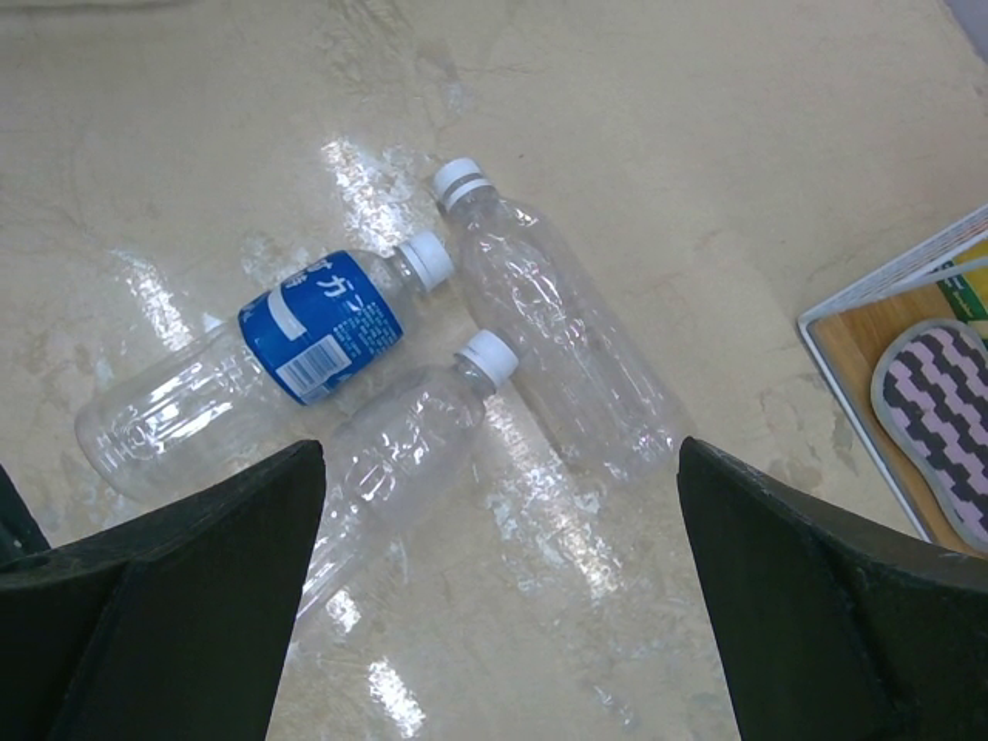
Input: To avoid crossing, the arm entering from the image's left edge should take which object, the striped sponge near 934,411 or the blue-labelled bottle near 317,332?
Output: the blue-labelled bottle
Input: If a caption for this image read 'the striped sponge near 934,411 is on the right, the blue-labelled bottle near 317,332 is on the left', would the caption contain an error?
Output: no
